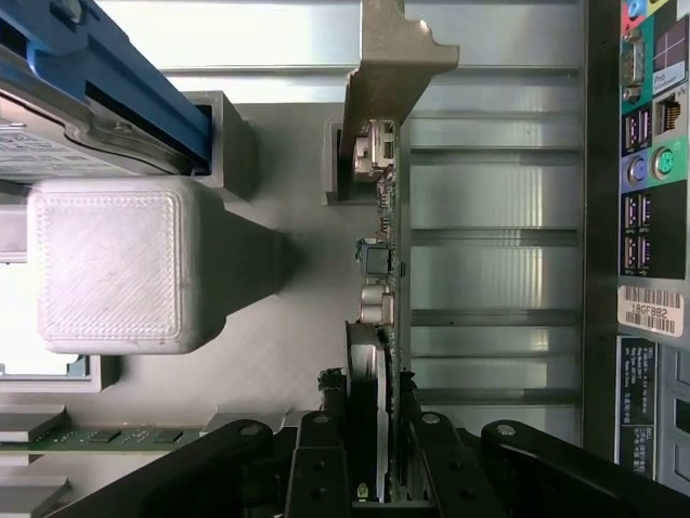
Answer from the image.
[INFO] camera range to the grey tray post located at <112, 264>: 65 mm
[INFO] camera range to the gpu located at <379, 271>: 141 mm
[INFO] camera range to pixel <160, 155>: 144 mm
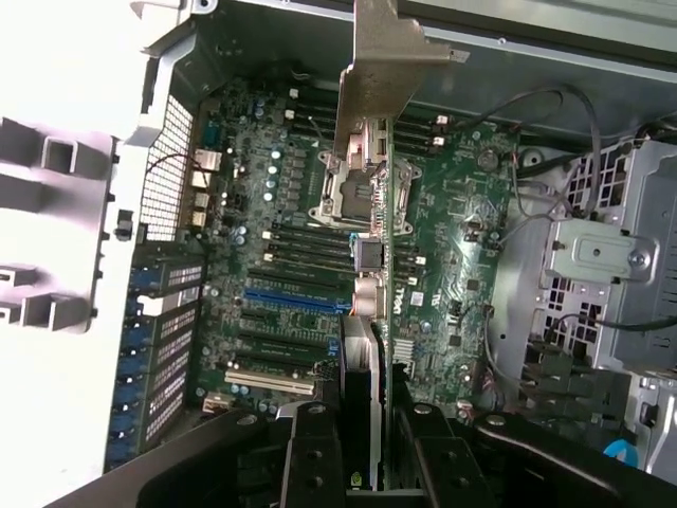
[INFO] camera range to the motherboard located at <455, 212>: 412 mm
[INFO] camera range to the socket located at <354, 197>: 407 mm
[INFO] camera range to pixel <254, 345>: 411 mm
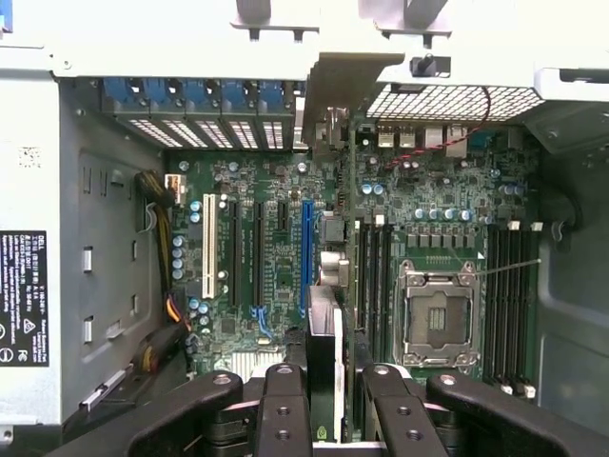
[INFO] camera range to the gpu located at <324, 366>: 119 mm
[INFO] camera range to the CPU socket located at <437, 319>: 328 mm
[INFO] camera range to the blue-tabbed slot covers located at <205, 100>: 205 mm
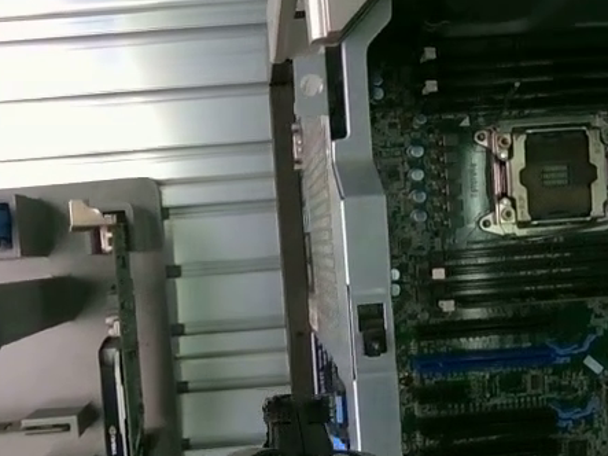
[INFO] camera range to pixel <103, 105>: 360 mm
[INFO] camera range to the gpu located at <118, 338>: 287 mm
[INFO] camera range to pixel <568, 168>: 364 mm
